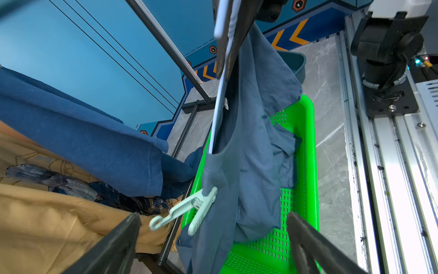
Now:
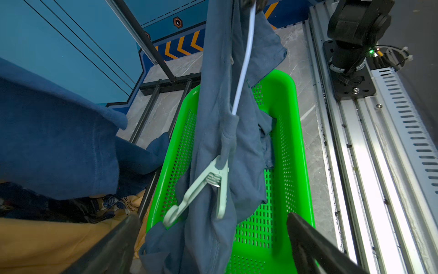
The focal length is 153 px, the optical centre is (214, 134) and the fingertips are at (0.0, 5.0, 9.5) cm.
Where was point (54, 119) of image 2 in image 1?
[128, 146]
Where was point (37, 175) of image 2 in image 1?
[119, 180]
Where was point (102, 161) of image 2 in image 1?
[153, 173]
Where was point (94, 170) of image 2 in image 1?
[148, 179]
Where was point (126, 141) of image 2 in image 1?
[169, 156]
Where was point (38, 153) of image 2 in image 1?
[120, 167]
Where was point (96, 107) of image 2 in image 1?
[150, 139]
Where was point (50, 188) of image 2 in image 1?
[124, 188]
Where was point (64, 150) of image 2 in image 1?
[132, 165]
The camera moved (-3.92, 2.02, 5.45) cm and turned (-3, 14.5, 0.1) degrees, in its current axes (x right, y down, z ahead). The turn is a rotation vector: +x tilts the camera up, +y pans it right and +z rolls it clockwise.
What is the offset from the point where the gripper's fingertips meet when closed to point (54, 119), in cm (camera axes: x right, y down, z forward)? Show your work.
Match in image 1: (128, 146)
Lens distortion: small, but non-square pixels can throw off triangulation
Depth by eye ≈ 14.1 cm
Right of the camera = (x − centre x) × depth / focal length = (54 − 214) × 14.1 / 153 = -14.7 cm
Down from the camera = (y − centre y) × depth / focal length = (119 − 134) × 14.1 / 153 = -1.4 cm
From the fingertips = (right, down, depth) − fingertips = (-14.7, -1.4, 14.1) − (0.0, 5.0, 9.5) = (-14.7, -6.4, 4.6) cm
If I closed now, would that point be between the fingertips? no
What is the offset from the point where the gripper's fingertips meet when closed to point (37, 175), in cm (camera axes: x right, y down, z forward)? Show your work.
Match in image 1: (119, 180)
Lens distortion: small
With the camera's turn undone = (119, 180) rotated by (3, -14.5, -0.1) degrees = (56, 181)
Parallax in x = 56 − 37 = 19 px
Pixels from centre = 56 − 214 = -158 px
Depth = (focal length × move right − pixels from centre × move ahead) / parallax = (153 × (-3.92) − (-158) × 5.45) / 19 = (-599.76 − (-861.1)) / 19 = 261.34 / 19 = 13.8 cm
Right of the camera ≈ -15.9 cm
Down from the camera ≈ 3.5 cm
From the fingertips = (right, down, depth) − fingertips = (-15.9, 3.5, 13.8) − (0.0, 5.0, 9.5) = (-15.9, -1.5, 4.3) cm
If I closed now, would that point be between the fingertips? no
